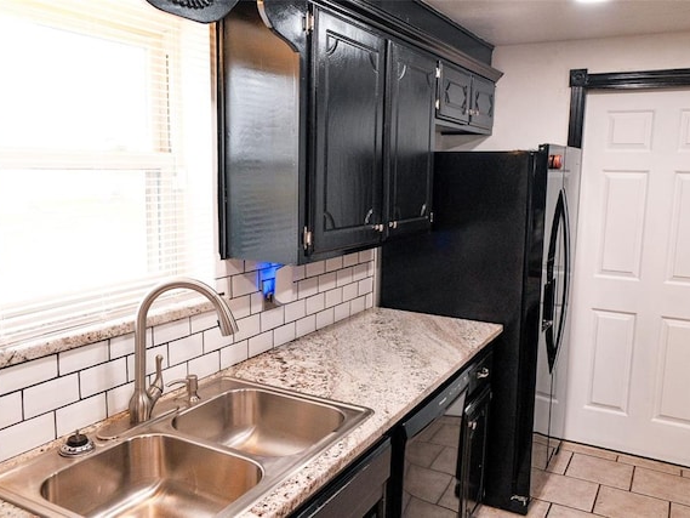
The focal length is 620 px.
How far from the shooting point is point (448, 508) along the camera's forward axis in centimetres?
242

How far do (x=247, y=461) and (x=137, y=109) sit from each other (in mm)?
1067

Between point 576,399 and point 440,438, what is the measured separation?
1.85 meters

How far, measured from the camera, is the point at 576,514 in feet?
9.82

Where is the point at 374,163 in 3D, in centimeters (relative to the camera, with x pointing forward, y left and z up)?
(231, -11, 35)

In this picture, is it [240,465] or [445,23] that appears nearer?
[240,465]

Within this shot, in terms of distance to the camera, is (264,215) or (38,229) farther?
(264,215)

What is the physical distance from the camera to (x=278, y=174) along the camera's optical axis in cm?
196

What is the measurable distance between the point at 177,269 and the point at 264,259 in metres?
0.28

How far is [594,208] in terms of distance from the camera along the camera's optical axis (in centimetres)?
362

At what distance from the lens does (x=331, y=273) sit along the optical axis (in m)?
2.81

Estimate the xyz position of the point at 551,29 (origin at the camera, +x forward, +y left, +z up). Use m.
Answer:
(3.23, -1.06, 1.18)

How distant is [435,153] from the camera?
295cm

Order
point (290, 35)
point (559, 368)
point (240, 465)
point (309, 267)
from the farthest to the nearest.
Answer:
1. point (559, 368)
2. point (309, 267)
3. point (290, 35)
4. point (240, 465)

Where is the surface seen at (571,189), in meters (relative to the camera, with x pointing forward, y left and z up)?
(3.22, -1.16, 0.35)

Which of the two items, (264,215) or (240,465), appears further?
(264,215)

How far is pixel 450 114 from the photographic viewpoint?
2.96 meters

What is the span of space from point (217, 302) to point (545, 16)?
2.24 metres

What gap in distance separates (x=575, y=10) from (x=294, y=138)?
1692 mm

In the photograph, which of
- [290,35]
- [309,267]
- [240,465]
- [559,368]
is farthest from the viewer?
[559,368]

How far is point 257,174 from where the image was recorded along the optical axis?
2005 mm

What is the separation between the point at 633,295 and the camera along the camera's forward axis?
3.58 meters

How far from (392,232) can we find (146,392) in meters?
1.19
